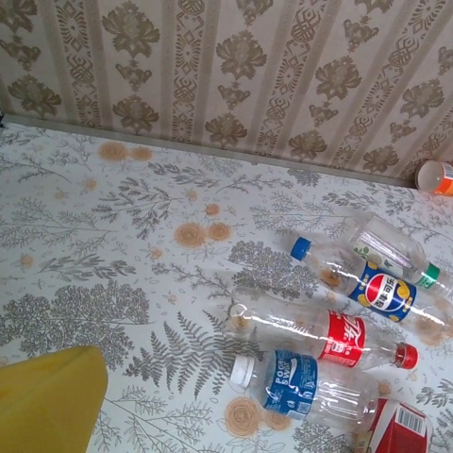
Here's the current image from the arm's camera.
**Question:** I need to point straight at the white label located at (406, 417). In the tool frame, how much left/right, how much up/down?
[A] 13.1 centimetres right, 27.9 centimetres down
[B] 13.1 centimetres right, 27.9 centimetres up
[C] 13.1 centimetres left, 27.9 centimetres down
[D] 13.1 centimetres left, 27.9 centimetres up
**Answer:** A

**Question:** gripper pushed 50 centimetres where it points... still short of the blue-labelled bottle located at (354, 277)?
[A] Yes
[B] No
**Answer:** B

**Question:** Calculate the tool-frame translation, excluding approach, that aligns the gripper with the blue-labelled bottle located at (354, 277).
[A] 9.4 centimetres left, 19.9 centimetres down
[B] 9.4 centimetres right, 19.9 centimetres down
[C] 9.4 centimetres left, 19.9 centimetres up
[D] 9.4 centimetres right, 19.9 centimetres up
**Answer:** B

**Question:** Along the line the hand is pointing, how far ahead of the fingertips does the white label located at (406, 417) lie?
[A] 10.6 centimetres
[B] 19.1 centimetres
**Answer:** B

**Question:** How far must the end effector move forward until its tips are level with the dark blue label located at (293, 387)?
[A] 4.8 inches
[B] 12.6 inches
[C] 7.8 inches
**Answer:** C

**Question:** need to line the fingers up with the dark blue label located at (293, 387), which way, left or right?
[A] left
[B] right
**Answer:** B

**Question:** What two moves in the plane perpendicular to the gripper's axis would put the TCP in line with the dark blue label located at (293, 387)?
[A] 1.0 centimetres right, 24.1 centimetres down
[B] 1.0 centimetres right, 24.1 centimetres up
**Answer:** A

